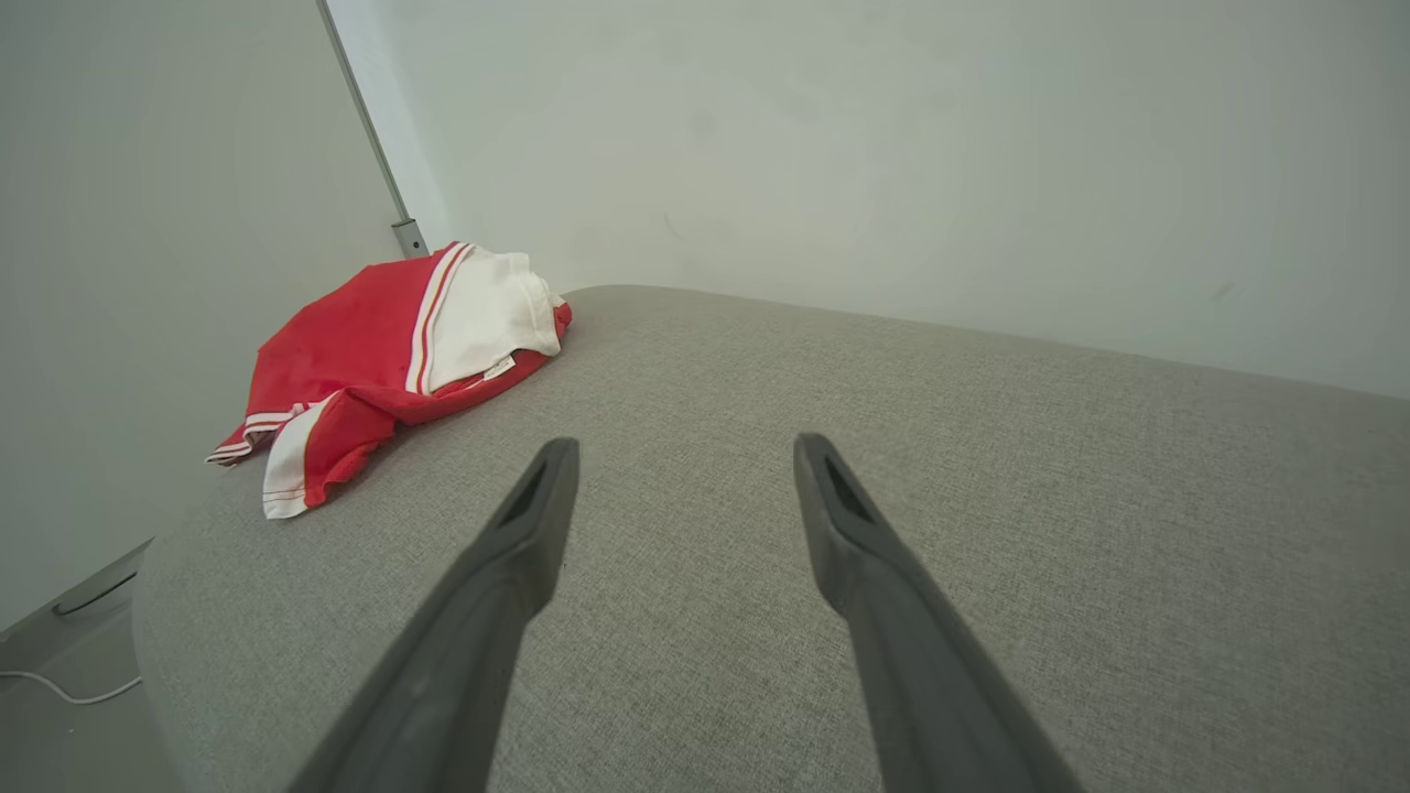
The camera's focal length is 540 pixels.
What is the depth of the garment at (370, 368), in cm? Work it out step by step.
Physical size: about 28.5 cm
Endpoints: (218, 462), (531, 270)
Size in pixels = sqrt((531 - 218)^2 + (462 - 270)^2) = 367 px
Distance from the camera = focal length * physical size / size in pixels = 540 * 28.5 / 367 = 41.9 cm
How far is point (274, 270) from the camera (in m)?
0.817
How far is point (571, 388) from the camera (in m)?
0.366
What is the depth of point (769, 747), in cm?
16.4
